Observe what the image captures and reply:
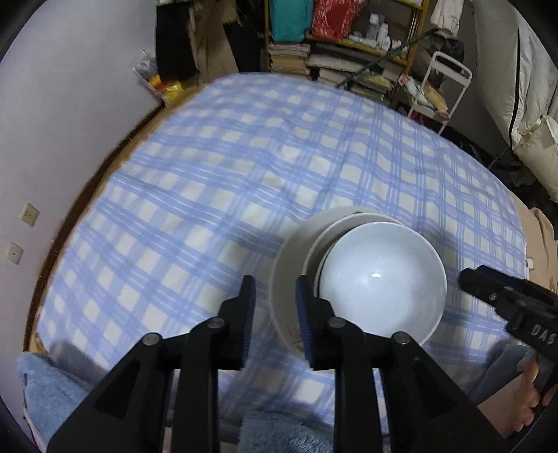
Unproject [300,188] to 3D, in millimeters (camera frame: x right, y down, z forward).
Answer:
(33, -52, 289)

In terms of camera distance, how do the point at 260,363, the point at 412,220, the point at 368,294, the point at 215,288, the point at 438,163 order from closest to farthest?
the point at 368,294 < the point at 260,363 < the point at 215,288 < the point at 412,220 < the point at 438,163

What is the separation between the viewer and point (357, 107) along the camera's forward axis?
15.13 inches

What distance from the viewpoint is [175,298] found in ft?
0.725

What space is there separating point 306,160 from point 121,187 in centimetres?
31.1

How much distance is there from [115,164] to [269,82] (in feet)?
1.458

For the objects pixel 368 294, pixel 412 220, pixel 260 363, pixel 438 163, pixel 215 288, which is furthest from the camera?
pixel 438 163

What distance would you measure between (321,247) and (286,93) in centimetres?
37.5

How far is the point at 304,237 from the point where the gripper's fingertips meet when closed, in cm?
9.9

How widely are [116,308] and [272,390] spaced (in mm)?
217

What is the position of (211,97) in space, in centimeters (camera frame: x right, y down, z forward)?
(-14.9, -29.7, 41.5)

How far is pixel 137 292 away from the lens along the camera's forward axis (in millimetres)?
220

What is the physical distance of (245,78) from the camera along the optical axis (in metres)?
0.455

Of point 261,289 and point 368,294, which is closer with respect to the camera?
point 368,294

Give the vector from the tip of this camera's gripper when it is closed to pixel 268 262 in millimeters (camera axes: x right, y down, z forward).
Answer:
(-8, 7, 116)

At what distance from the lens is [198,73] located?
0.820 m

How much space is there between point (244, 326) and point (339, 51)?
112.8cm

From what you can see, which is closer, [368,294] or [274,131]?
[368,294]

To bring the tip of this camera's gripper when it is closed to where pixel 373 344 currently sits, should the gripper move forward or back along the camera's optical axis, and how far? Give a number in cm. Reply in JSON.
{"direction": "back", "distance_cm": 6.3}

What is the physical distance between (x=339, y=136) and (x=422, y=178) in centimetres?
16.5

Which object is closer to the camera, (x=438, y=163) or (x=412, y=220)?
(x=412, y=220)

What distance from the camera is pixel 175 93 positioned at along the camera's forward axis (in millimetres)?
855

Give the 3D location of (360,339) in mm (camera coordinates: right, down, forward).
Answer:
(30, 40, 64)

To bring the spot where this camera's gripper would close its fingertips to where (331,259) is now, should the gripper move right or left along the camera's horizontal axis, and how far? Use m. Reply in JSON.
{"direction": "right", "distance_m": 0.044}

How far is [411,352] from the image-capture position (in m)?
0.055

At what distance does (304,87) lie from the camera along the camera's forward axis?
41.3cm

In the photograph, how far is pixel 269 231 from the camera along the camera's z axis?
26.3 cm
